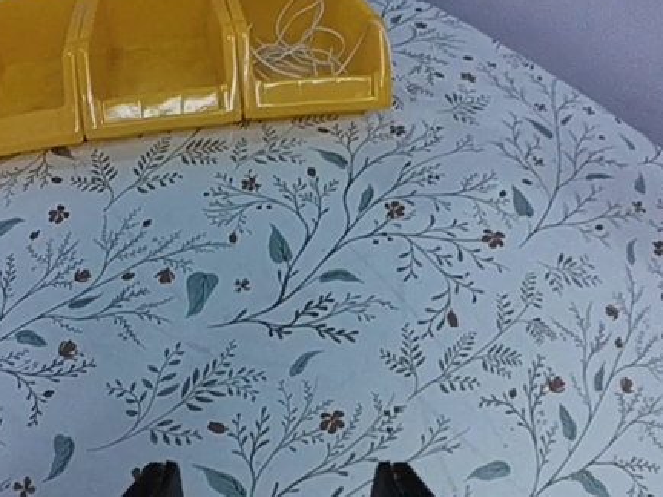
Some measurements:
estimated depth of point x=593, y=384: 306 mm
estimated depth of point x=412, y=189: 390 mm
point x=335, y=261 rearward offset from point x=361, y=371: 45 mm
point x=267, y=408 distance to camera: 277 mm
